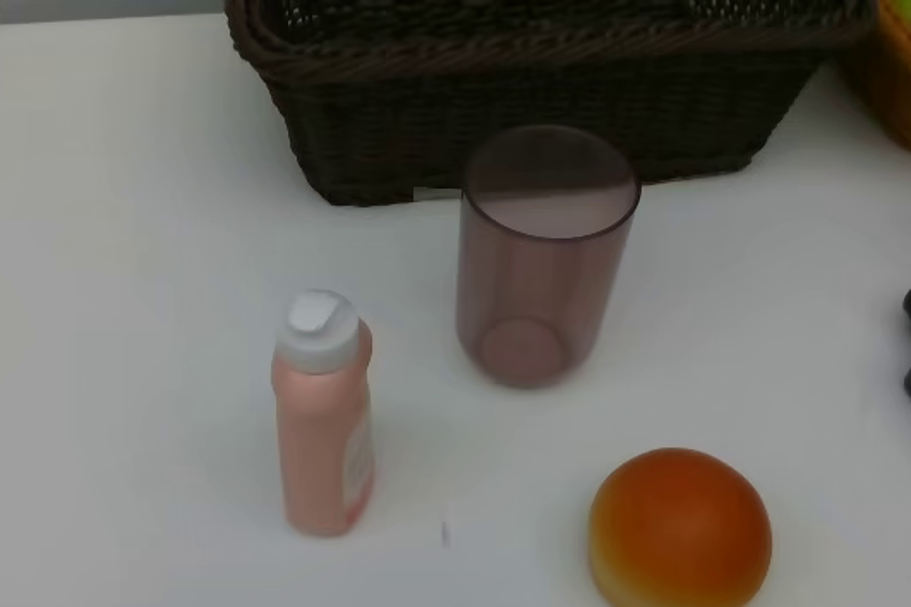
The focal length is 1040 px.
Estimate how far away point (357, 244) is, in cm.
51.8
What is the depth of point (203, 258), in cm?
50.9
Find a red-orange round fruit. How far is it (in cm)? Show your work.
Location: (680, 537)
Edge pixels: (587, 540), (771, 540)
Apparent size = 771 − 587 = 184 px
Physical size ≈ 6.5 cm
Depth = focal length × physical size ÷ apparent size = 1040 × 6.5 ÷ 184 = 36.7 cm
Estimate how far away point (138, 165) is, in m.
0.55
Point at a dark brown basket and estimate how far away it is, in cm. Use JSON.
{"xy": [522, 103], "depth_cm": 48.3}
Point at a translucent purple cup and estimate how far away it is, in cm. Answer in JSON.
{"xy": [548, 258], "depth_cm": 38.5}
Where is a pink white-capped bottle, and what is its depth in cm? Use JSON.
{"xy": [325, 420], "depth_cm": 35.2}
